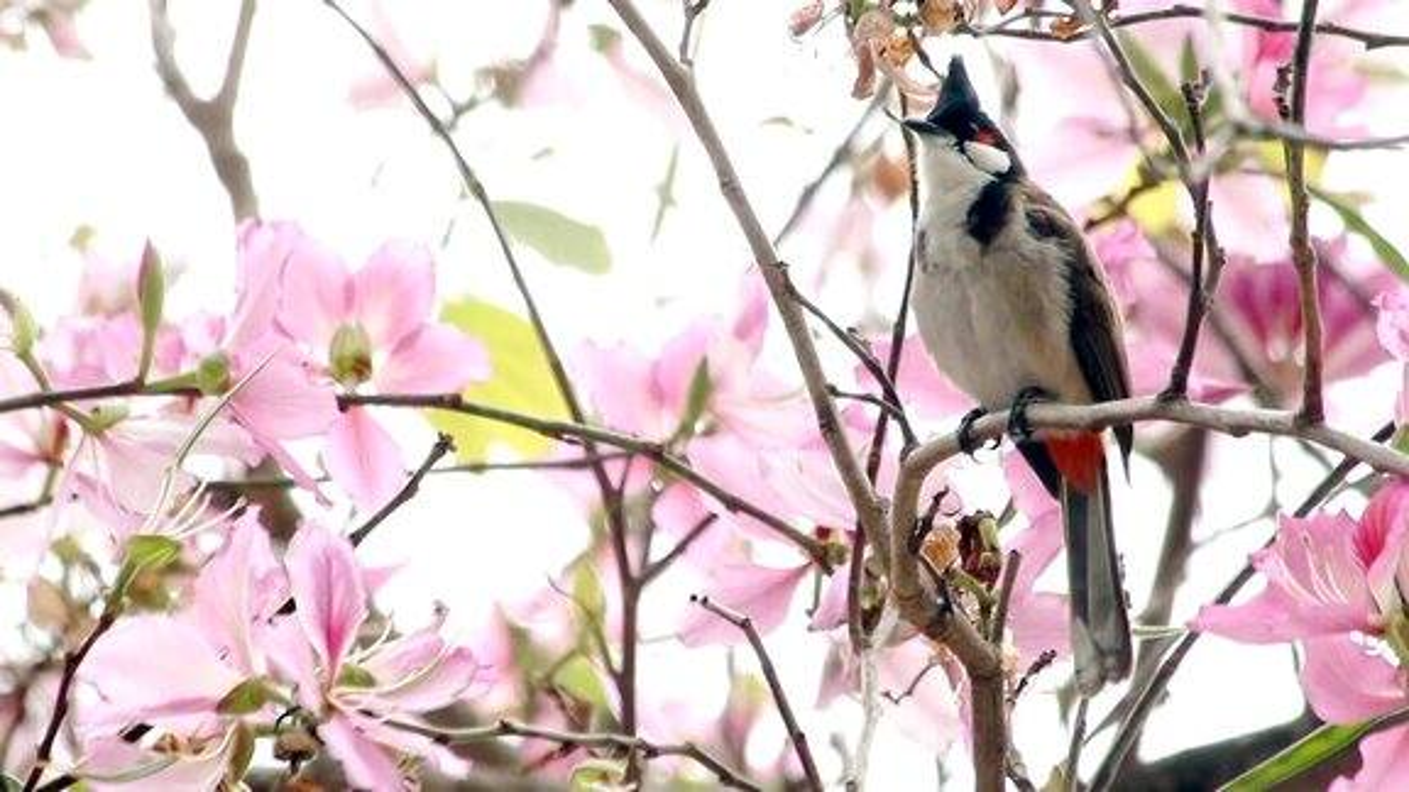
true distance the bird near (1026, 341) to the pink flower near (370, 348): 25.8 centimetres
true distance the spot at (311, 409) to the spot at (727, 419): 15.5 centimetres
true distance the spot at (346, 355) to the spot at (864, 583): 17.3 centimetres
closest between the pink flower near (370, 348) and the bird: the pink flower
